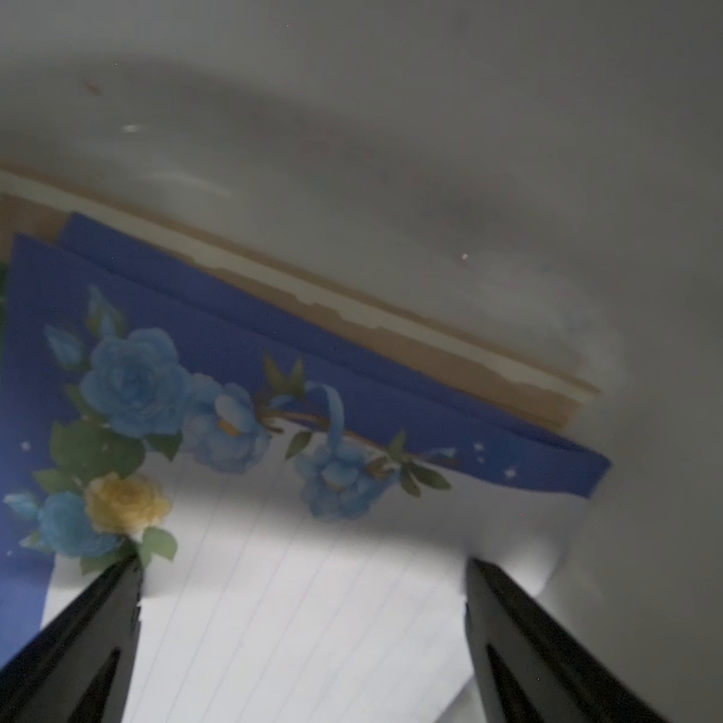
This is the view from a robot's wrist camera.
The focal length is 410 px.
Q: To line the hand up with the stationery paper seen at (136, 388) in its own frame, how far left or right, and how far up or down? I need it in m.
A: Left: 0.038m, up: 0.043m
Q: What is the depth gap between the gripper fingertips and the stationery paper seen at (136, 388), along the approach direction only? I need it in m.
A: Around 0.012m
